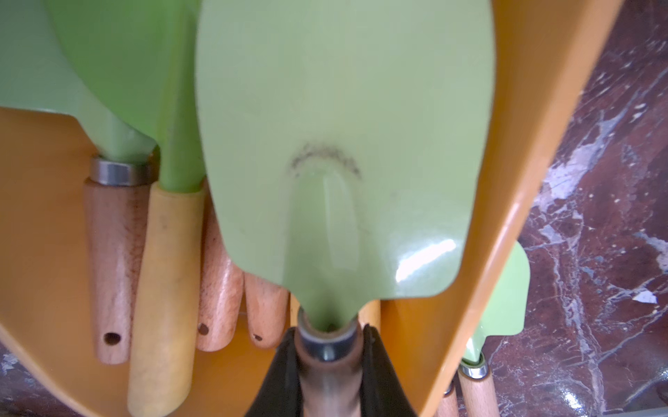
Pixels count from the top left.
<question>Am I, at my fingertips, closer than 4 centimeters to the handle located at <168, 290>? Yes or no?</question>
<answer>No.</answer>
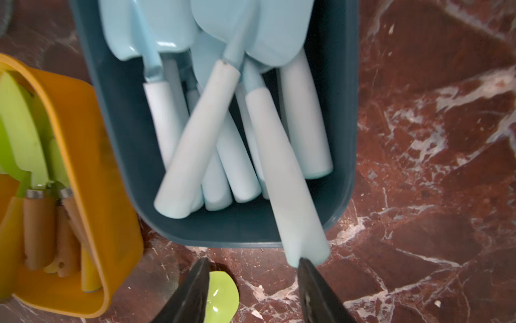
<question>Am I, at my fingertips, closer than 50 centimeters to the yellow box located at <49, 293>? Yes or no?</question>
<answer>Yes.</answer>
